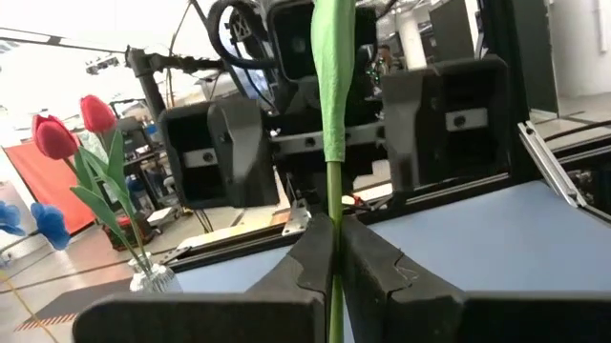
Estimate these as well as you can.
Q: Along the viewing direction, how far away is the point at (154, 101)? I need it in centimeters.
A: 95.6
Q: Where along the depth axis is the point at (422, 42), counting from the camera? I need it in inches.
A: 167.7
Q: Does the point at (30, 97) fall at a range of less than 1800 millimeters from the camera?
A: No
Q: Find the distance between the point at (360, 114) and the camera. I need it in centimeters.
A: 17.2
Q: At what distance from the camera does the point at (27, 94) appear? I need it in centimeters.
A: 420.4
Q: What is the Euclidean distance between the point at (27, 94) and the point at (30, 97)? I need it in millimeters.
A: 45
